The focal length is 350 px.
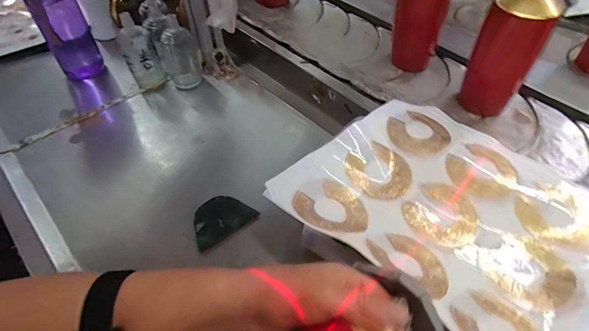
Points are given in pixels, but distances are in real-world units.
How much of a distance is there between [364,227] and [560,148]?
34.2 cm

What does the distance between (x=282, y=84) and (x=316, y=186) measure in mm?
309

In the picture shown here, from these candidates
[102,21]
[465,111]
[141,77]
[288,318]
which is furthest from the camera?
[102,21]

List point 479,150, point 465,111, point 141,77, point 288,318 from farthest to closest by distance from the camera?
1. point 141,77
2. point 465,111
3. point 479,150
4. point 288,318

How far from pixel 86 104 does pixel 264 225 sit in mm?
426

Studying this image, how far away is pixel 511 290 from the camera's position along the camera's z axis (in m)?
0.34

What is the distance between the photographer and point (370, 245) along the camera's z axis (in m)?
0.35

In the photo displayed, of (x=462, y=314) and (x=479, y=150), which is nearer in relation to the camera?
(x=462, y=314)

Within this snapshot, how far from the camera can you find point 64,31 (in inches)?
24.54

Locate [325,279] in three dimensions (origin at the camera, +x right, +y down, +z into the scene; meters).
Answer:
(0.023, 0.086, 0.265)

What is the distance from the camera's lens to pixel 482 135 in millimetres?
471

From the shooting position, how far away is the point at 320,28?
0.71m

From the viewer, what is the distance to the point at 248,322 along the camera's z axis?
10.03 inches

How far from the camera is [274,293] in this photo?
0.25 metres

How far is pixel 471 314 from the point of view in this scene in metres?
0.31

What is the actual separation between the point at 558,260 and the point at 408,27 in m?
0.38

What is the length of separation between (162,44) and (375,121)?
0.38 metres

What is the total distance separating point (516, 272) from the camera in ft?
1.16

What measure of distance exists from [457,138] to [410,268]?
21.4 cm

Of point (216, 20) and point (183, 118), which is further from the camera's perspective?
point (183, 118)

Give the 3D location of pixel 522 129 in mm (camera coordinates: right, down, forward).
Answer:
(344, -55, 524)

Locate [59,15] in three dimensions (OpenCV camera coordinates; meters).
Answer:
(-0.387, -0.247, 0.584)

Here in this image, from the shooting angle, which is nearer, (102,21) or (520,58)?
(520,58)
